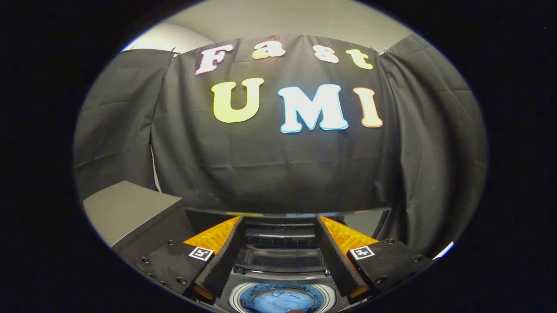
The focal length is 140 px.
How far does point 402,181 sit from point 261,125, in mm? A rough figure will do.

870

Of the two, point 402,181 and point 240,93, which is closest to the camera?

point 402,181

What distance separates the raised dark lid at 286,210 from the camera, in mm? A rough figure will do.

784

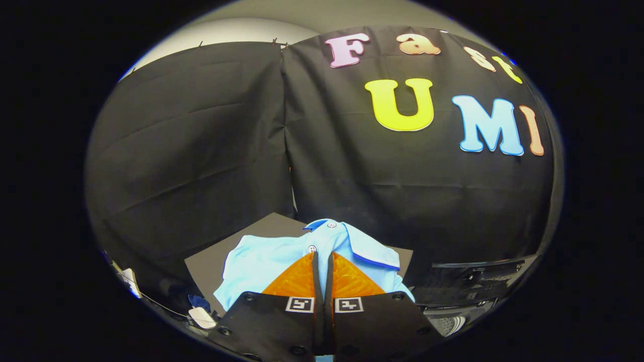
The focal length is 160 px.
How far does point 270,185 sit from the dark counter at 212,261, in mm? A rough figure will do.

674

Of the two, point 449,112 and the dark counter at 212,261, which is closest to the camera?

dark counter at 212,261

What distance separates point 365,207 from the camera, in mm? A rough figure will do.

888

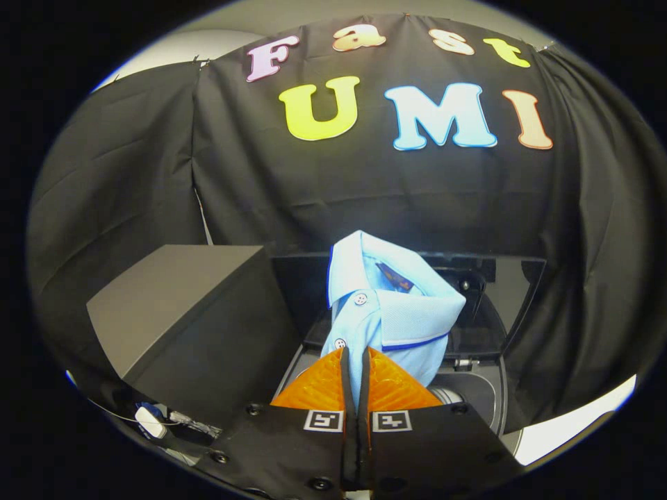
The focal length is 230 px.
How far does the grey box at 187,313 sit from the washing machine at 480,395, in mm? A rough figure will do.

430

Of the two, point 343,189 and the washing machine at 480,395, which is closest to the camera?

washing machine at 480,395

What distance separates the grey box at 187,313 from the camera, in mm? A rough figure will do.

228

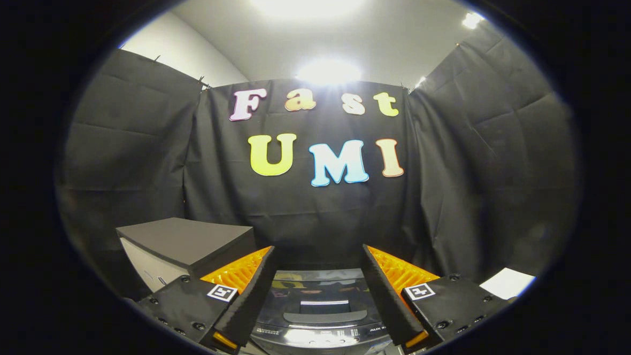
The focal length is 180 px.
How far does point 423,154 sit from point 349,288, in mm? A rough figure will do.

1015

Of the two, point 199,156 and point 349,288, which is closest to the camera?

point 349,288

What distance separates point 223,142 from the camera, in mm? A rough figure will do.

1070

